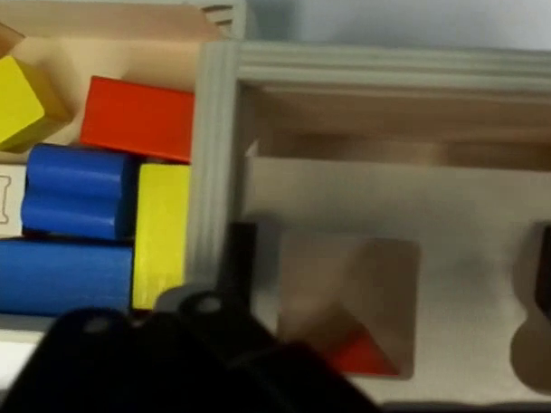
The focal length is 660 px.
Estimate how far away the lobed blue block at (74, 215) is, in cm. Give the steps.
Physical size: about 4.5 cm
Endpoints: (20, 209), (134, 222)
Size in pixels = sqrt((134 - 20)^2 + (222 - 209)^2) = 115 px
Depth = focal length * physical size / size in pixels = 660 * 4.5 / 115 = 25.8 cm
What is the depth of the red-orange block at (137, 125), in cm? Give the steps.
Physical size: about 2.8 cm
Endpoints: (133, 152), (145, 85)
Size in pixels = sqrt((145 - 133)^2 + (152 - 85)^2) = 68 px
Depth = focal length * physical size / size in pixels = 660 * 2.8 / 68 = 27.2 cm
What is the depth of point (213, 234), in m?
0.148
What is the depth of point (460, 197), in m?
0.157
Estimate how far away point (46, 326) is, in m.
0.258
